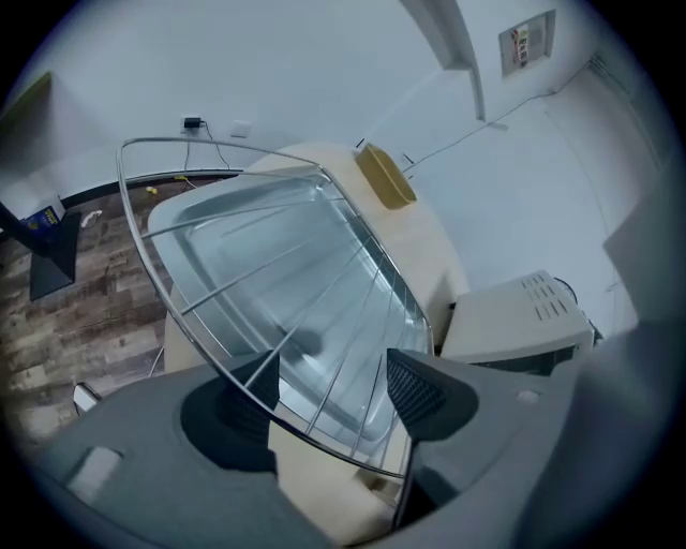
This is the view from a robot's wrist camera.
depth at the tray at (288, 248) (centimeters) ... 16.2
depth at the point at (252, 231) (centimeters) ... 14.2
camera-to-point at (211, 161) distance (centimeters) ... 68.9
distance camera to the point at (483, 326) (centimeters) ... 23.3
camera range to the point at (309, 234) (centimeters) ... 18.4
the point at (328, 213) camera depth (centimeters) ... 21.5
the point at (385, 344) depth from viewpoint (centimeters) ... 20.2
